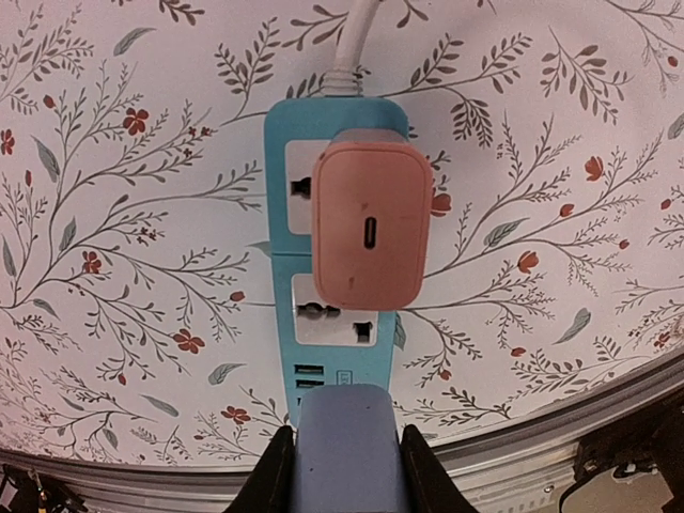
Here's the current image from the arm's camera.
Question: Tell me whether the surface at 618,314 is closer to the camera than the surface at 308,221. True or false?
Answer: false

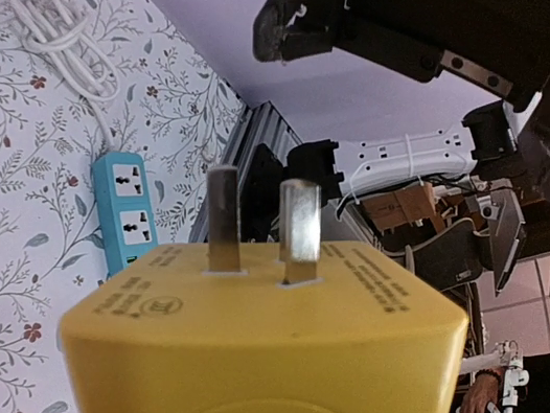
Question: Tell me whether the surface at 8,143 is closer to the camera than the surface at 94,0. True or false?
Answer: true

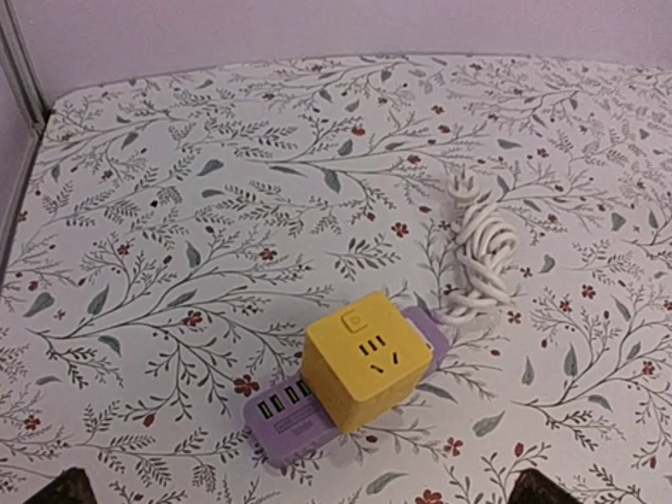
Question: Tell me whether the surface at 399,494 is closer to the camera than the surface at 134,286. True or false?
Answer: true

